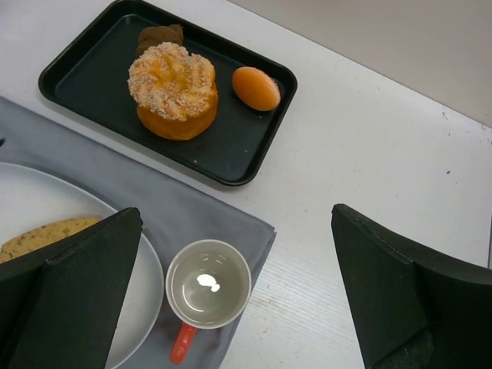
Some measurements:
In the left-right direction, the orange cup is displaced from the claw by 4 cm left.
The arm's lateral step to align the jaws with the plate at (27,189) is 26 cm left.
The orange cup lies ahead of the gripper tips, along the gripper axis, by 5 cm.
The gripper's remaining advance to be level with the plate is 16 cm.
